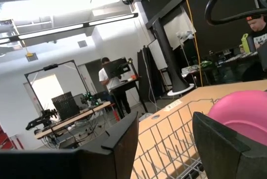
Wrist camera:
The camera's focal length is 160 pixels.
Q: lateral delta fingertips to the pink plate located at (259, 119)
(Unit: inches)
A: right: 4.9 in
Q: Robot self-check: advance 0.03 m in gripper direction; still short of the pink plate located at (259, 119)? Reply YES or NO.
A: YES
